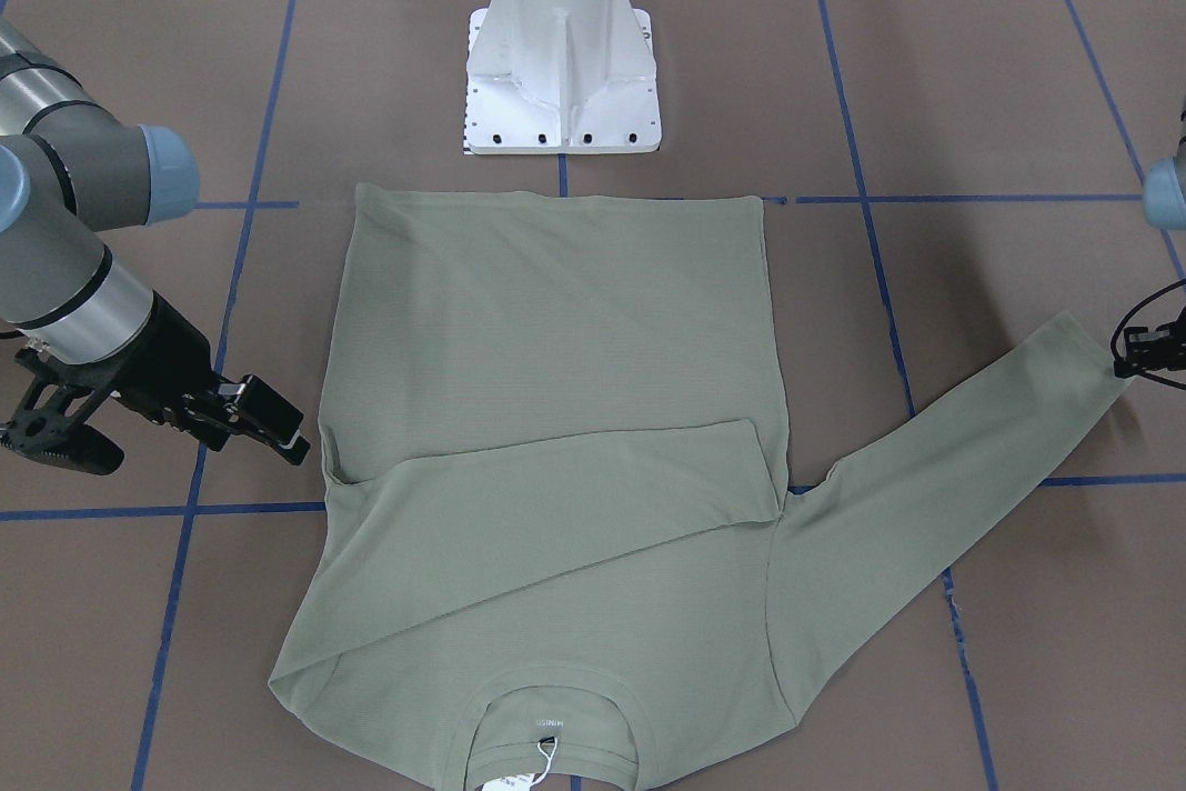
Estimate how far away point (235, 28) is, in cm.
110.5
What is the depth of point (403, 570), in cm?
79.0
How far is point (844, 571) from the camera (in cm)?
81.2
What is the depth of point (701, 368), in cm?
90.2
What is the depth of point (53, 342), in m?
0.494
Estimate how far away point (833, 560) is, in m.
0.816
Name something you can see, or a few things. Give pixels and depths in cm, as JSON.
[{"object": "white shirt price tag", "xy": [514, 781], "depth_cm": 71.4}]
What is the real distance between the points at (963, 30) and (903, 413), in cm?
67.6
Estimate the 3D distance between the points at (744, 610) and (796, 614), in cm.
5.4
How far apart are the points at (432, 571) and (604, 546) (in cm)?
17.9
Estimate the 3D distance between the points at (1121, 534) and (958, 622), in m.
0.224
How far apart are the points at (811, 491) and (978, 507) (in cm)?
18.9
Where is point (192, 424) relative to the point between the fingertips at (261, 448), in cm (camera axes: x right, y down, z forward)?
-5.1, -2.1, -1.6
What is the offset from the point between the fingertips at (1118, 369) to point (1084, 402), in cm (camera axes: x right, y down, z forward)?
-5.1, 4.0, -1.6
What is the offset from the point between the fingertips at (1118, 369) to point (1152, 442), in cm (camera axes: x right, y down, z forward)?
1.7, 8.6, -3.4
